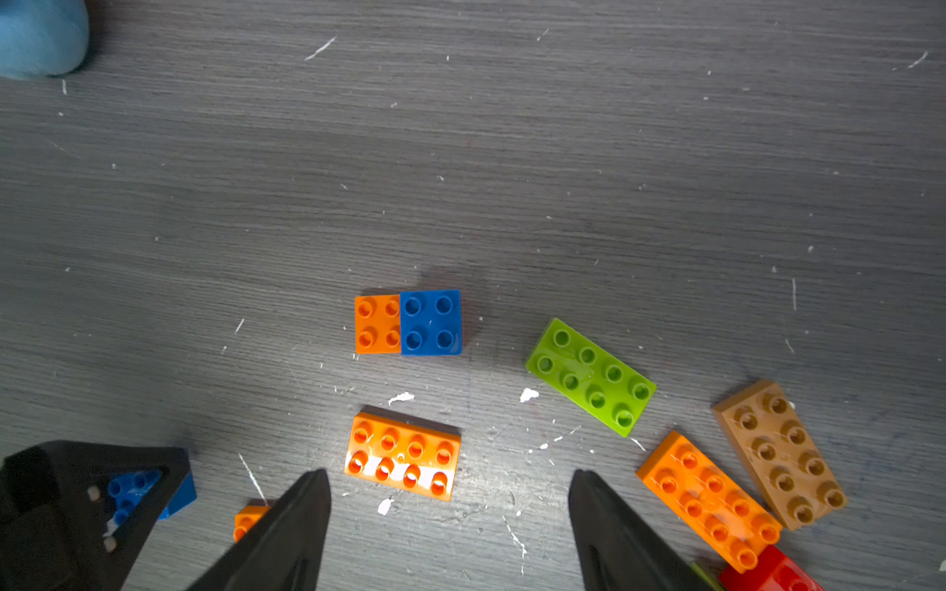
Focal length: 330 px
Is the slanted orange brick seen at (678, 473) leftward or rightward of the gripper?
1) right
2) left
1) right
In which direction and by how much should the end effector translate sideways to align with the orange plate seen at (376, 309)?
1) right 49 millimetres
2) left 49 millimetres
2) left 49 millimetres
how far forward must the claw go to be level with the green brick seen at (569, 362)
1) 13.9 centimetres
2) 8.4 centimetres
2) 8.4 centimetres
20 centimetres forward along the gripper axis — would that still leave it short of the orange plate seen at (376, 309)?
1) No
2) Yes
1) No
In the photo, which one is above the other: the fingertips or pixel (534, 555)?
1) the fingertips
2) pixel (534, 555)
1) the fingertips
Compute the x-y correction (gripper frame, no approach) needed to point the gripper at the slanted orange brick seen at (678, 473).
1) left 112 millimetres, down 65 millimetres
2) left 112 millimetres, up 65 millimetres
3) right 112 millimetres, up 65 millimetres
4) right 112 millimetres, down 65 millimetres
4) right 112 millimetres, down 65 millimetres
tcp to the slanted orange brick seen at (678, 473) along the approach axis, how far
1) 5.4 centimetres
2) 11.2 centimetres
1) 5.4 centimetres
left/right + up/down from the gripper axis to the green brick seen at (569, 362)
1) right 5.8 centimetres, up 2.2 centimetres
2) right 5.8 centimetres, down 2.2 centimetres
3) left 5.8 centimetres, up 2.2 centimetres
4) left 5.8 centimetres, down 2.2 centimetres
2) right 5.8 centimetres, down 2.2 centimetres
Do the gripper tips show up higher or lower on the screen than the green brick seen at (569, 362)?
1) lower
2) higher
1) lower
